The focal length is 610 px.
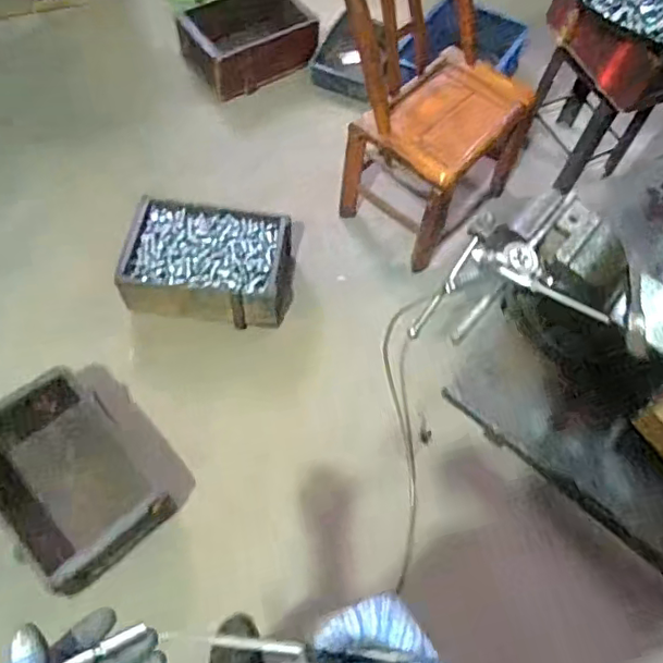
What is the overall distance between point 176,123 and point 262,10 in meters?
0.44

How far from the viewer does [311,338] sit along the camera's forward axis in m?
1.53

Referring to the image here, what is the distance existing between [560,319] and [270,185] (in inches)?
50.00

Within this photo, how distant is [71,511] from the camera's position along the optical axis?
126.7 centimetres

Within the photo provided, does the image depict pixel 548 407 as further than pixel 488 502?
No

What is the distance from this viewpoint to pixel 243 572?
4.362 ft

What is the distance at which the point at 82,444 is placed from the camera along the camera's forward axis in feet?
4.21

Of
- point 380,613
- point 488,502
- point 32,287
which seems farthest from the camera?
point 32,287

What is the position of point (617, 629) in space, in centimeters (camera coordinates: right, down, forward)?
(57.6, 59.6, 123.9)

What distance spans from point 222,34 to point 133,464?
1.30 meters

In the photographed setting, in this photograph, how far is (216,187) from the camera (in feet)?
6.33

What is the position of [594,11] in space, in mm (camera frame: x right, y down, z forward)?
(594, -722, 1312)

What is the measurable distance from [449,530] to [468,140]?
895 mm

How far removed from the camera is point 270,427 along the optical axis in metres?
1.45

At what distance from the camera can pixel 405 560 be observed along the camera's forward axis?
133.1cm

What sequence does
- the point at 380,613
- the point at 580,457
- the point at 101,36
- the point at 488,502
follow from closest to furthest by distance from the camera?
the point at 380,613, the point at 580,457, the point at 488,502, the point at 101,36

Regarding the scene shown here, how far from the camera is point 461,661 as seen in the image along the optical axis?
124.1 cm

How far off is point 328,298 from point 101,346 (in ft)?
2.25

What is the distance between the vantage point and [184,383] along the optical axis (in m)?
1.46

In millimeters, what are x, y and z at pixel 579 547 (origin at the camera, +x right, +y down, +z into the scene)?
(528, 456, 1305)

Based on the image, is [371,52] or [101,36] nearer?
[371,52]

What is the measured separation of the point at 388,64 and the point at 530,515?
1.05m

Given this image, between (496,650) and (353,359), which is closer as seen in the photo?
(496,650)
